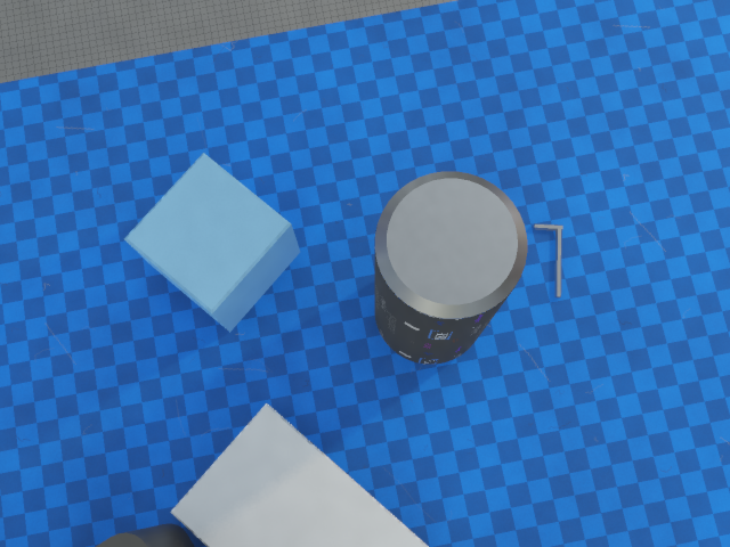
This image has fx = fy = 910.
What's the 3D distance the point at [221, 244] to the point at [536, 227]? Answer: 156 mm.
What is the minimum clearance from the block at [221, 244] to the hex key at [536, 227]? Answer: 116 mm.
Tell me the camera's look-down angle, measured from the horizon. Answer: 77°.
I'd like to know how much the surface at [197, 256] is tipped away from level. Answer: 0°.
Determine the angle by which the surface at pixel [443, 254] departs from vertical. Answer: 90°.
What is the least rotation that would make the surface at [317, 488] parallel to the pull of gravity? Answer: 90°.
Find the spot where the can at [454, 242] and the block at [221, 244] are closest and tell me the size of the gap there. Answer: 43 mm.
